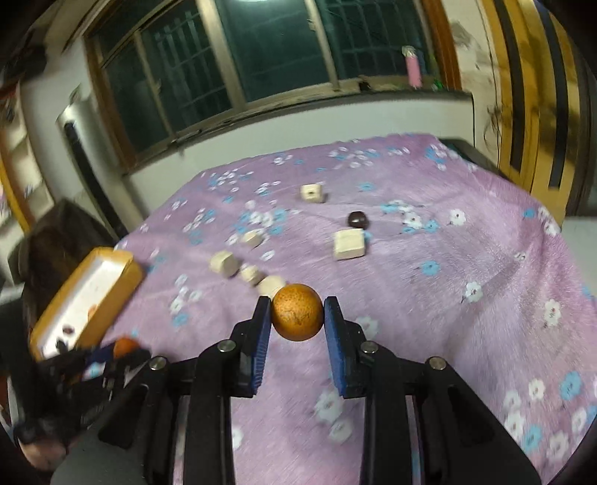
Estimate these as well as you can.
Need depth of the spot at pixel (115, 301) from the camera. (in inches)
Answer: 11.1
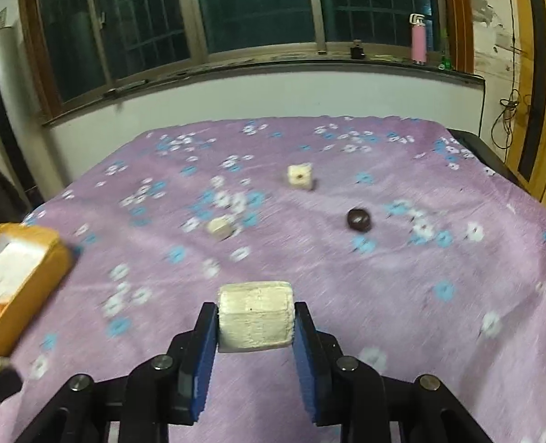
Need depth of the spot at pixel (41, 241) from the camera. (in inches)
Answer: 11.8
